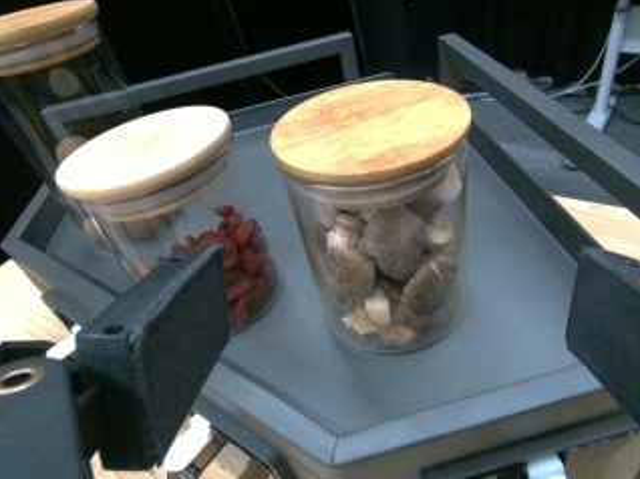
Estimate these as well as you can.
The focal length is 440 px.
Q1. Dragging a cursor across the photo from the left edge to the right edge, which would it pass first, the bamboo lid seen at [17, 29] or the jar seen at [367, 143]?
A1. the bamboo lid

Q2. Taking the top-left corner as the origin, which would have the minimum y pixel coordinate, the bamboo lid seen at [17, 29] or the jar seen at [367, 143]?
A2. the bamboo lid

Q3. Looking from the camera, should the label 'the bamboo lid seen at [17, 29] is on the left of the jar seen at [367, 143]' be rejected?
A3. no

